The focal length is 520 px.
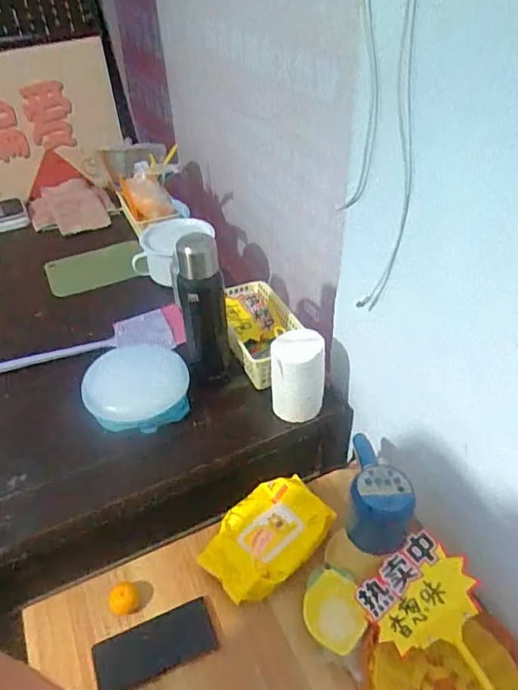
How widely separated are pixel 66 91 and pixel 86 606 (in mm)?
1423

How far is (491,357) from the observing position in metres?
0.747

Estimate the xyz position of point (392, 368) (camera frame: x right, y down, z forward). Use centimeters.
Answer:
(21.5, 3.8, 84.5)

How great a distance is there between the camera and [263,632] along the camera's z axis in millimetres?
734

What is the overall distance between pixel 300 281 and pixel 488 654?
1086 mm

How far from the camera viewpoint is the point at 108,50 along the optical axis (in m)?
1.735

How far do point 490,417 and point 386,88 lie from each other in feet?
1.514

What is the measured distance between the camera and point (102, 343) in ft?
3.590

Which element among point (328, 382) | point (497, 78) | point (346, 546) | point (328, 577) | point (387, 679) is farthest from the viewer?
point (328, 382)

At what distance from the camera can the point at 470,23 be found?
0.577 metres

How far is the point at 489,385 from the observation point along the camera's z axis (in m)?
0.740

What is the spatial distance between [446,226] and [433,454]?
34.7cm

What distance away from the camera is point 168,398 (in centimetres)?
88.1

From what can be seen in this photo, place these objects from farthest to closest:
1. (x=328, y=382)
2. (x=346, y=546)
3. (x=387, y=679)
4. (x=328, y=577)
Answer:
(x=328, y=382) > (x=346, y=546) > (x=328, y=577) > (x=387, y=679)

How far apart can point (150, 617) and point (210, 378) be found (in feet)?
1.330

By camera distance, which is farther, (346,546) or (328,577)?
(346,546)

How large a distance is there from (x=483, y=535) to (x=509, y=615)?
4.09 inches

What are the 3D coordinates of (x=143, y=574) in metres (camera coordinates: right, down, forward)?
(-0.175, 0.350, 0.797)

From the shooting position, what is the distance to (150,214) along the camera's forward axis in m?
1.407

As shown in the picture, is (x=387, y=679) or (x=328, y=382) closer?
(x=387, y=679)

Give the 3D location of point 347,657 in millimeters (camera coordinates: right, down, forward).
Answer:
(116, 408, 684)

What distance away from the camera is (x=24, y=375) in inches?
42.74

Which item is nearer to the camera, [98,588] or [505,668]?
[505,668]
